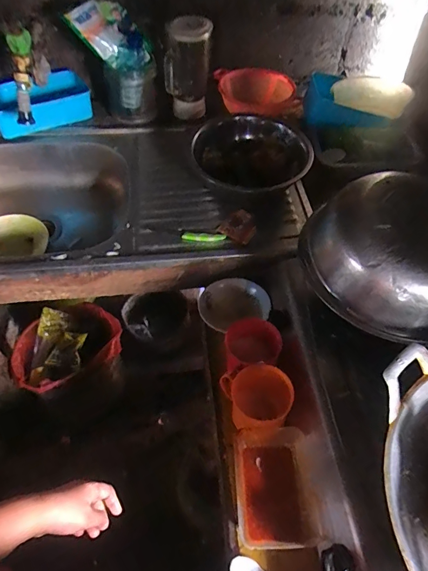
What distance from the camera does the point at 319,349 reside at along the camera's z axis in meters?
0.723

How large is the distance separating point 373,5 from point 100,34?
79.0 centimetres

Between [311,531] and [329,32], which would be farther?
[329,32]

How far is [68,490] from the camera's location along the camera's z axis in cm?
49.6

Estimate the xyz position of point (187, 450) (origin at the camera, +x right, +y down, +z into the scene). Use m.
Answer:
(-0.090, 0.563, 1.318)

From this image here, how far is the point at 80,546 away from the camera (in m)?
1.168

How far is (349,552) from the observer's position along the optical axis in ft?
1.775

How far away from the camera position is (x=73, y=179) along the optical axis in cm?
116.4

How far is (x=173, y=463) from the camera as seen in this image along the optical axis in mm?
1306

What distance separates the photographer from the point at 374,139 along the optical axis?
0.940 m

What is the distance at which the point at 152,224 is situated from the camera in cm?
92.2

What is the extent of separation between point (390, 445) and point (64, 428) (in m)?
1.265

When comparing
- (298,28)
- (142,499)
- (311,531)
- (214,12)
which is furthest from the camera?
(142,499)

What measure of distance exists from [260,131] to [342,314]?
55.8 centimetres

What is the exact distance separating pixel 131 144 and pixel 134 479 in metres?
1.082

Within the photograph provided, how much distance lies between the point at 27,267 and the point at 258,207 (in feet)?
1.765

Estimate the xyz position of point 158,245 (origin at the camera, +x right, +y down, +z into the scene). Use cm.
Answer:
(-12.7, -9.2, 88.1)

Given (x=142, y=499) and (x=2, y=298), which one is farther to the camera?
(x=142, y=499)

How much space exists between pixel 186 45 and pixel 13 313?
1160mm

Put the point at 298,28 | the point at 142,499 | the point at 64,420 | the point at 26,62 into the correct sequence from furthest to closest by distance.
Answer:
the point at 64,420
the point at 142,499
the point at 298,28
the point at 26,62

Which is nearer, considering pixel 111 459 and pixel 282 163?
pixel 282 163

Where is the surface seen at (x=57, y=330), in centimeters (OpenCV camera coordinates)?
(-53.8, 15.5, 132.5)

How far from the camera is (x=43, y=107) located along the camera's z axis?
41.49 inches
